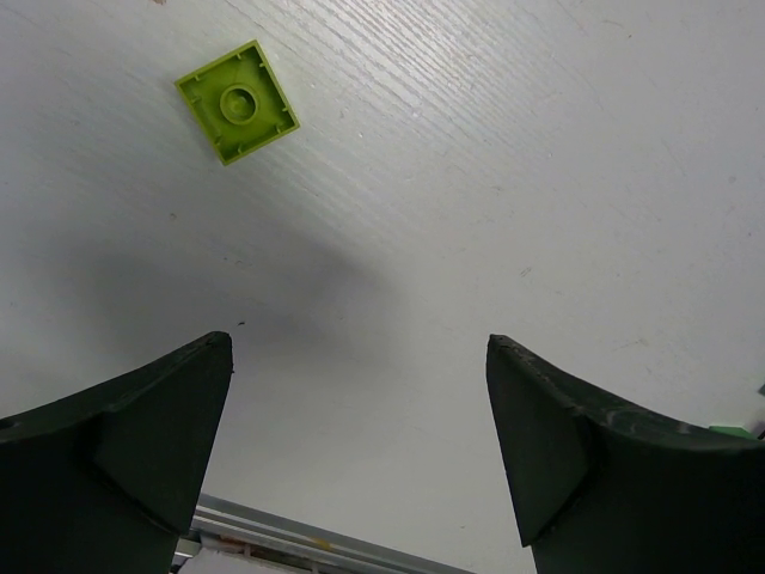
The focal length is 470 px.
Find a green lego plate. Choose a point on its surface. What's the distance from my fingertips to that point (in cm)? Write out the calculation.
Where the fingertips would meet: pixel (356, 344), depth: about 14.9 cm
Green lego plate: pixel (237, 102), depth: about 16.9 cm
Ahead = object depth - fingertip depth = 16.9 - 14.9 = 2.0 cm
Right of the fingertips: about -4.4 cm
Down from the fingertips: about -8.5 cm
Straight-line distance = sqrt(ahead^2 + right^2 + down^2) = sqrt(2.0^2 + (-4.4)^2 + (-8.5)^2) = 9.8 cm
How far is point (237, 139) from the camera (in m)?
0.174
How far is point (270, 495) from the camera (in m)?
0.273
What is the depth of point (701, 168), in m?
0.240
